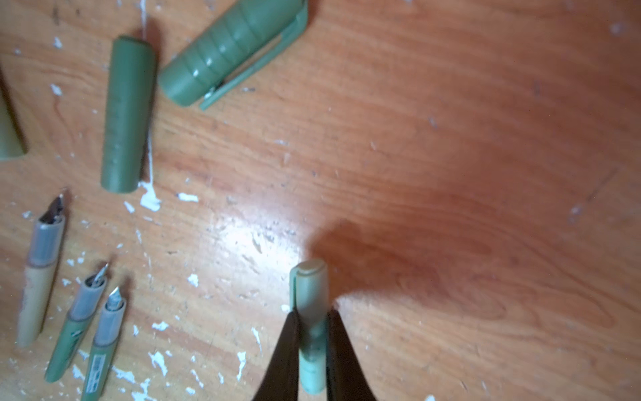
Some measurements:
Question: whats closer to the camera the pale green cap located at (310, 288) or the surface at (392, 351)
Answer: pale green cap located at (310, 288)

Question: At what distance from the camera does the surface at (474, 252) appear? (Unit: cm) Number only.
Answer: 8.8

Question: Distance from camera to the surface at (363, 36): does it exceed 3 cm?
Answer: yes

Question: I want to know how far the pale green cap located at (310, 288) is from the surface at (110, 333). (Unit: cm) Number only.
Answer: 13.4

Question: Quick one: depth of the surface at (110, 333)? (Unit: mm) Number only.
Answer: 131

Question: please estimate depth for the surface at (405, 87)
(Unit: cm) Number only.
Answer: 7.6

